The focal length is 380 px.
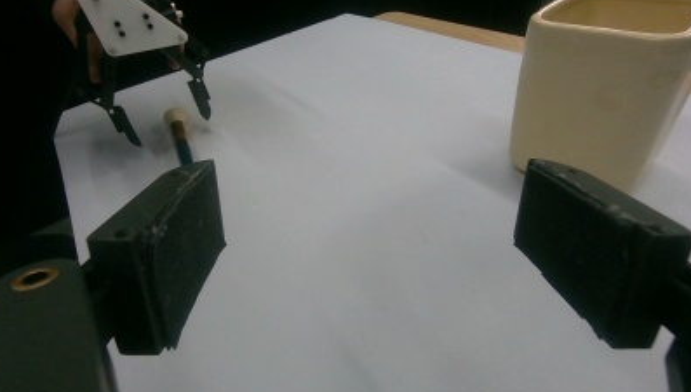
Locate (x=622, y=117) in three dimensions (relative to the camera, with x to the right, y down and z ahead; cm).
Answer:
(15.3, -4.3, 20.9)

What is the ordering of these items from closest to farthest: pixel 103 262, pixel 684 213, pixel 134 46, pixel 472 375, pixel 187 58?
1. pixel 103 262
2. pixel 472 375
3. pixel 684 213
4. pixel 134 46
5. pixel 187 58

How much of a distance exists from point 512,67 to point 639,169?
23.9 cm

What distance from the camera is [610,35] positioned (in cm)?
19.3

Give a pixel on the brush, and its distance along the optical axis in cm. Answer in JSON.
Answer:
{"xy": [180, 128], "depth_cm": 39.1}

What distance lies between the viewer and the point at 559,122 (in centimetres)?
23.5

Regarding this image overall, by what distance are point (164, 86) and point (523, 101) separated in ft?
1.54

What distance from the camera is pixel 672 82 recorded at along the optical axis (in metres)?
0.19

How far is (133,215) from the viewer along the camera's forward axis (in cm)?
7.0

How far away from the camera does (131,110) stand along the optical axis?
1.572 feet

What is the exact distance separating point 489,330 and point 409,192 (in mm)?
121

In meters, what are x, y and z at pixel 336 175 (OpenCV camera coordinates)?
(-0.007, -0.018, 0.320)

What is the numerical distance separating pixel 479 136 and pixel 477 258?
140 mm

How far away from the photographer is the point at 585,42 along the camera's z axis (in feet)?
0.66

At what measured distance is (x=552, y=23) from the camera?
0.21m

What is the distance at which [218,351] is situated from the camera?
0.21 metres

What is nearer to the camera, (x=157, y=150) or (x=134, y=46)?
(x=134, y=46)

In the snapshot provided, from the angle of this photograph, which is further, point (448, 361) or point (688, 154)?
point (688, 154)
